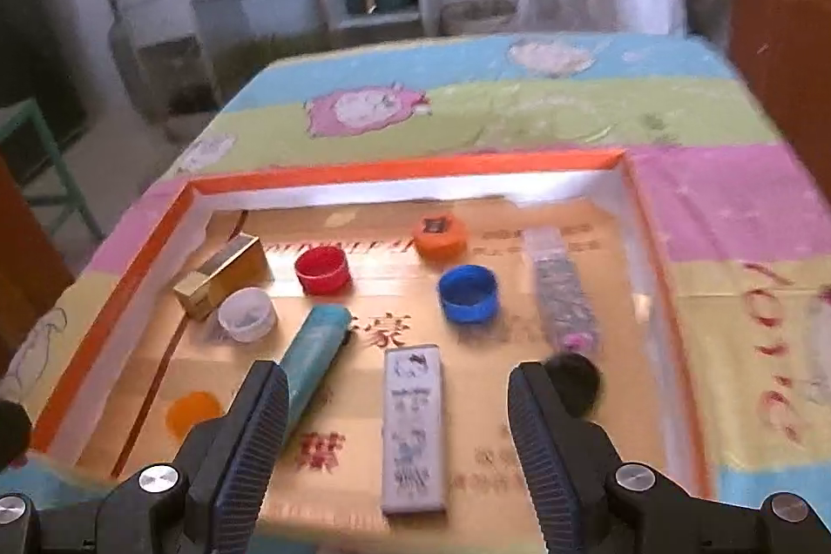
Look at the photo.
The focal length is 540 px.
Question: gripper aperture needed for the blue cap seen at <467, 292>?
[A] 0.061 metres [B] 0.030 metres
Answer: B

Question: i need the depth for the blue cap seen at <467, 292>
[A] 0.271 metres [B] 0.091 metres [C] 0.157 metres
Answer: A

